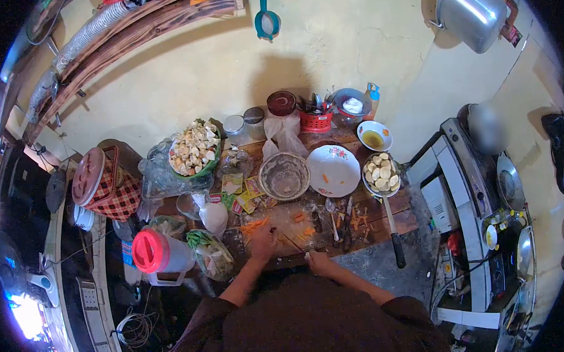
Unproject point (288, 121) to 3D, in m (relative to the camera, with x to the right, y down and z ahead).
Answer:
(0.021, -0.179, 0.628)

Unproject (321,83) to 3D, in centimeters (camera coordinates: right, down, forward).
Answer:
(15.5, -36.5, 69.7)

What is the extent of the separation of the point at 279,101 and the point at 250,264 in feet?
1.773

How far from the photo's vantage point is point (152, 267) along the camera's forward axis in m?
0.405

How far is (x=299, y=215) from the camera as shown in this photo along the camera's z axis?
663mm

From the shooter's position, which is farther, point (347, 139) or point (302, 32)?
point (347, 139)

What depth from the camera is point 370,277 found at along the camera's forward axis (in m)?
1.225

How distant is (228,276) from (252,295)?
11.2cm

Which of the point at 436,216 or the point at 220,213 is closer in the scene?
the point at 220,213

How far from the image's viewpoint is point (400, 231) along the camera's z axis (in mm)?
650

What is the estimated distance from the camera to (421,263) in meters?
1.255

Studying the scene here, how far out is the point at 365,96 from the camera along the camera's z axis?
72.1 cm

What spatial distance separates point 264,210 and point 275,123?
30.2 cm

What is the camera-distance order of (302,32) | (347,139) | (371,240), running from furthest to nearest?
(347,139) > (371,240) > (302,32)

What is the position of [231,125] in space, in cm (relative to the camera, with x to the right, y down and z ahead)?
(-21.3, -21.3, 77.9)

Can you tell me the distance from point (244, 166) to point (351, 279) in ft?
1.840

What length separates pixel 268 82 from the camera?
0.672 meters

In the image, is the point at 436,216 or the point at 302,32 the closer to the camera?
the point at 302,32

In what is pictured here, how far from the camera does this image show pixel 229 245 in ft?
2.122

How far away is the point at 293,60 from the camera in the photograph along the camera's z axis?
1.935 ft

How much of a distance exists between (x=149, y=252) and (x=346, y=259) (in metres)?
1.293

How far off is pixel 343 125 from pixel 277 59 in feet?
1.340

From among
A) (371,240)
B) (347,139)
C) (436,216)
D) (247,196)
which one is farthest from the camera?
(436,216)
